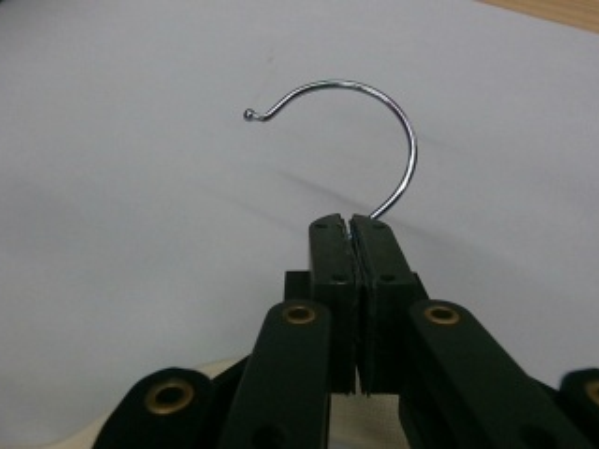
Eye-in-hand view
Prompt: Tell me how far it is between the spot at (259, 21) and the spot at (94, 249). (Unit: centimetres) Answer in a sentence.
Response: Taking depth into account, the spot at (259, 21) and the spot at (94, 249) are 15.1 centimetres apart.

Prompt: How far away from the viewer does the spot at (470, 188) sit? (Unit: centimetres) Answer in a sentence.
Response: The depth of the spot at (470, 188) is 16.3 centimetres.

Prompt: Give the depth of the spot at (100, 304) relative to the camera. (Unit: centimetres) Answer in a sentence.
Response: Looking through the camera, the spot at (100, 304) is about 14.7 centimetres away.

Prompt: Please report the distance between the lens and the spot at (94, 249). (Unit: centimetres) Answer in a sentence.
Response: The camera sees the spot at (94, 249) at a depth of 15.8 centimetres.

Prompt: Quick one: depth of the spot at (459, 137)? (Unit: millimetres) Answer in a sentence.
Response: The spot at (459, 137) lies at roughly 177 millimetres from the camera.

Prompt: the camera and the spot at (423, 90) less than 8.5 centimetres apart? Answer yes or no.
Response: no

